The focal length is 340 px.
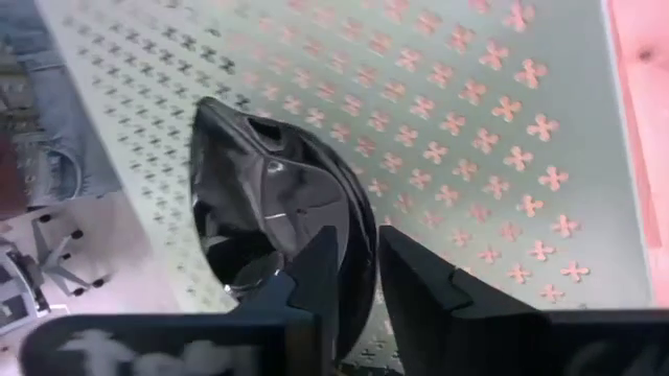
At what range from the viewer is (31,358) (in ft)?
0.112

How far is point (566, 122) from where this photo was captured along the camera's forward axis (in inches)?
3.80

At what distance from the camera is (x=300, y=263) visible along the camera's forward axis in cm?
7.9

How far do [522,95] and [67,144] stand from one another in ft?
2.588

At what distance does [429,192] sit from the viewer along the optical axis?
0.122 m

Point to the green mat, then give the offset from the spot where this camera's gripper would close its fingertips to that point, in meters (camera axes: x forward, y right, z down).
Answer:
(470, 125), offset (-0.001, 0.033, -0.038)

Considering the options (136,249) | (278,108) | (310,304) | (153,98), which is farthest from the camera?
(136,249)

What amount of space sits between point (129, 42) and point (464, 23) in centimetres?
15.2

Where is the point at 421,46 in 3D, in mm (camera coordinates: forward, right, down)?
(107, 28, -44)

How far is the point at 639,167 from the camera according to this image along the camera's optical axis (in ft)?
0.698

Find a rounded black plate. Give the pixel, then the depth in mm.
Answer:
(267,204), 129 mm

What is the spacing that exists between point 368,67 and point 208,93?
77mm

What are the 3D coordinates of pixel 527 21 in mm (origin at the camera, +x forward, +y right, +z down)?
(93, 53, -45)

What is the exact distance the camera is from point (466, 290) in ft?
0.220

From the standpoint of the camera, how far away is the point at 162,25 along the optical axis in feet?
0.494

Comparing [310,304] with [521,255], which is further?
[521,255]

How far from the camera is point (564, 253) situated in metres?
0.108

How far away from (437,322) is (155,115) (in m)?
0.164

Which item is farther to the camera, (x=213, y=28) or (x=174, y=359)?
(x=213, y=28)
